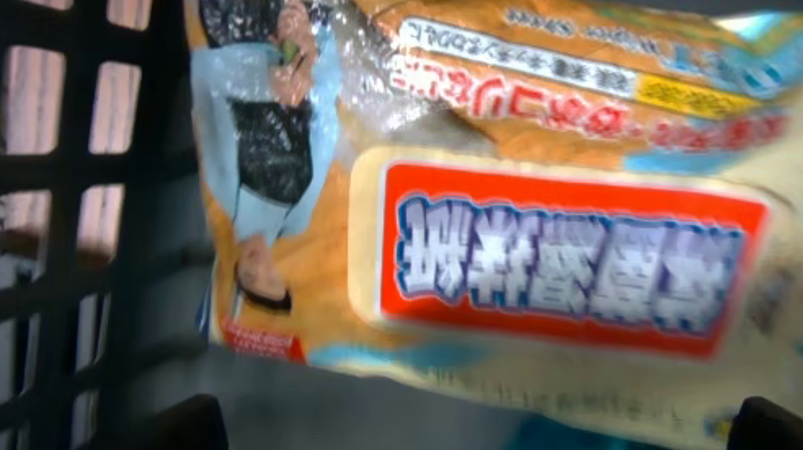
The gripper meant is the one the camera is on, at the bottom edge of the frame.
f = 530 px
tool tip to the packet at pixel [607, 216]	5 centimetres
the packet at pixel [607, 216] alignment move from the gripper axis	3 centimetres to the right, 3 centimetres up
